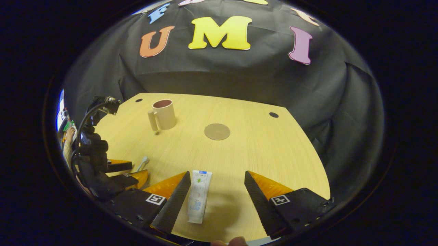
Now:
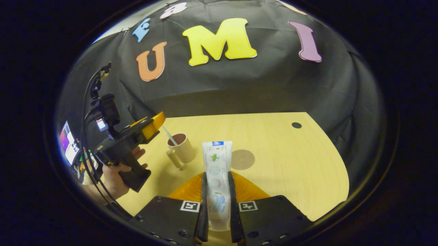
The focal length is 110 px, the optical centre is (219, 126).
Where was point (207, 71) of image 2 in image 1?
[202, 55]
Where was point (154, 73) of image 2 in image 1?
[153, 51]
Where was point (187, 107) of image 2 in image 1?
[175, 85]
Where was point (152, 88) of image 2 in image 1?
[147, 63]
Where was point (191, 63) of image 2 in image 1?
[190, 46]
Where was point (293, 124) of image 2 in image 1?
[270, 113]
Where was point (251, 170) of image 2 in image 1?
[225, 142]
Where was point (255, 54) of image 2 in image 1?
[248, 48]
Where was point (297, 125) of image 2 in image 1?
[274, 115]
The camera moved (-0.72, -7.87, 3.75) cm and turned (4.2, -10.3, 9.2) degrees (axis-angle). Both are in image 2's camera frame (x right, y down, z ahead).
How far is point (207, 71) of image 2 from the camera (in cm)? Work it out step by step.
Same point in image 1: (202, 55)
Lens distortion: too large to triangulate
Depth ≈ 50.6 cm
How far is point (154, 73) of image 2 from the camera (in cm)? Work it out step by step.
Same point in image 1: (153, 51)
Lens distortion: too large to triangulate
Depth ≈ 57.0 cm
